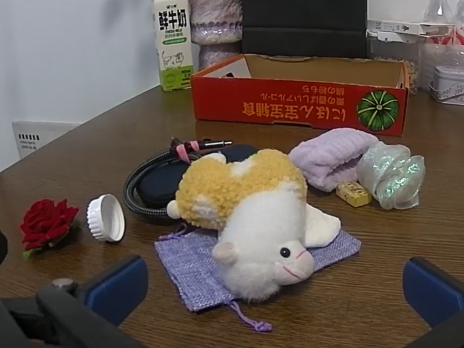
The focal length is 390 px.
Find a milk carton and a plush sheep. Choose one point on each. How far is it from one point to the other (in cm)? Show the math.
Milk carton: pixel (171, 37), depth ≈ 76.1 cm
Plush sheep: pixel (260, 221), depth ≈ 24.9 cm
Gap in the image plane ≈ 36.7 cm
Depth gap = 76.1 - 24.9 = 51.2 cm
Total distance = sqrt(gap in the image plane^2 + depth gap^2) = sqrt(36.7^2 + 51.2^2) = 63.0 cm
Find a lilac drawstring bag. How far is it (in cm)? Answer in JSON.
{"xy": [196, 269], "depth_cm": 27.5}
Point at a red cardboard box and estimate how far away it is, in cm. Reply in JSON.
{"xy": [302, 105], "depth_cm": 54.8}
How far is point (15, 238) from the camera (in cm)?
31.4
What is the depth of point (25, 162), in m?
0.48
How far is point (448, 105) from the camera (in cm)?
67.4
